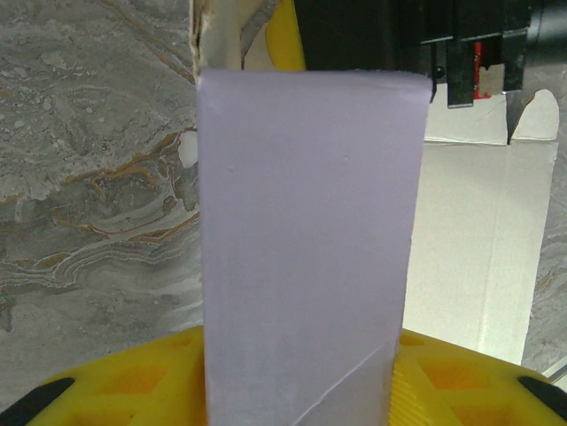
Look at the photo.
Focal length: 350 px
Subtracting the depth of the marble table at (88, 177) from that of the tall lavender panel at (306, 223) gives -11.7cm.
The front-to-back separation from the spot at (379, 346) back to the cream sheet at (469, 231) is 18.1cm.
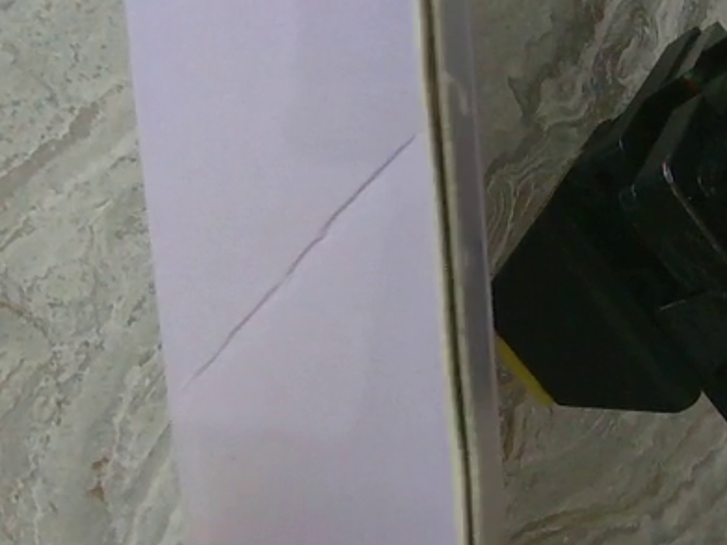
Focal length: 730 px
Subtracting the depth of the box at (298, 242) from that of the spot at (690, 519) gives 22.6cm.
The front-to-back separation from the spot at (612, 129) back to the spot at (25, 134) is 2.5cm.
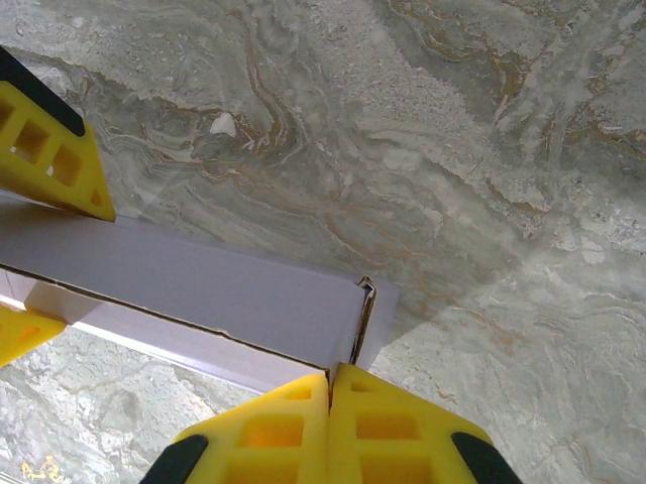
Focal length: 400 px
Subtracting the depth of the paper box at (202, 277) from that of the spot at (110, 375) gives 18.0cm.
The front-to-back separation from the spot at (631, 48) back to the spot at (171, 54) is 7.4cm.
